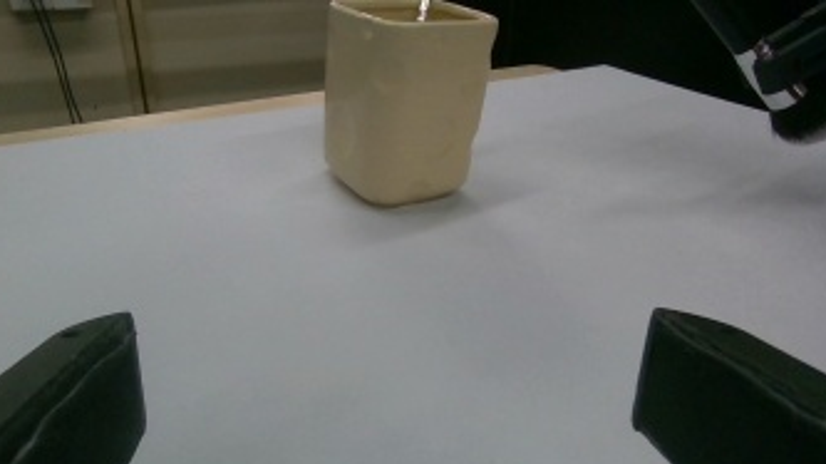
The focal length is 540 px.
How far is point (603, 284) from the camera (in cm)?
28.8
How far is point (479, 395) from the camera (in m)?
0.22
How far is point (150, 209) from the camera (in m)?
0.33
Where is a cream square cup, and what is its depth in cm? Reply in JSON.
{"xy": [405, 78], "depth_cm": 29.0}
